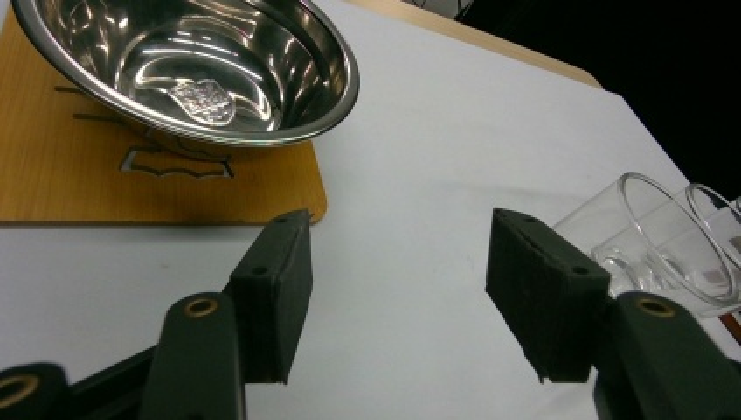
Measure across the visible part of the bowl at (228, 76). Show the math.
Actual span ≈ 11.7 cm
Edge pixels: (70, 79), (359, 79)
Apparent span = 359 − 70 = 289 px
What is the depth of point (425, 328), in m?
0.19
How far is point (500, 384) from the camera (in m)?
0.19
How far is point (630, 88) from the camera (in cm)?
121.4
